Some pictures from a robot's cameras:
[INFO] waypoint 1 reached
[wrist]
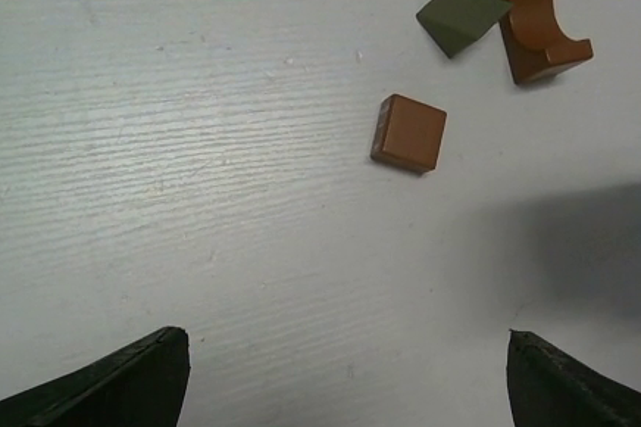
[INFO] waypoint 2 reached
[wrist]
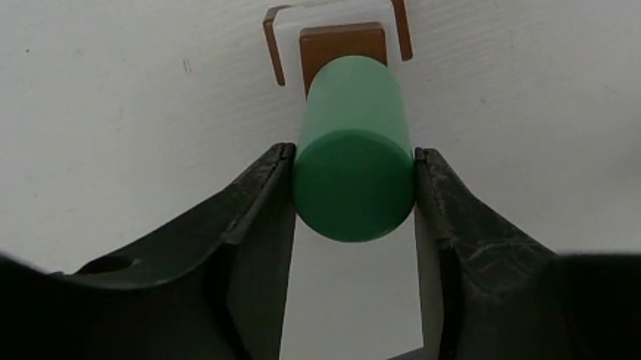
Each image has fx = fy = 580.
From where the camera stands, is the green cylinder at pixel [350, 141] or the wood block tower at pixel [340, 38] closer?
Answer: the green cylinder
